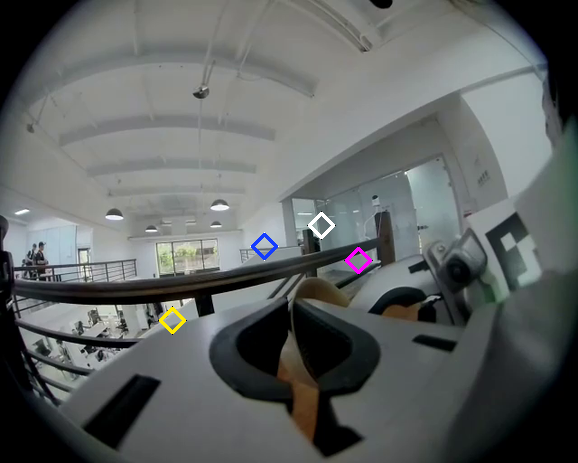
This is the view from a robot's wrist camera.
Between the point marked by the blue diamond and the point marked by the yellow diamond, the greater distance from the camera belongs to the point marked by the blue diamond.
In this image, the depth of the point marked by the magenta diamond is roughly 3.90 meters.
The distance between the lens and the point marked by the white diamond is 4.68 meters.
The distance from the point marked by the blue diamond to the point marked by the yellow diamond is 3.81 meters.
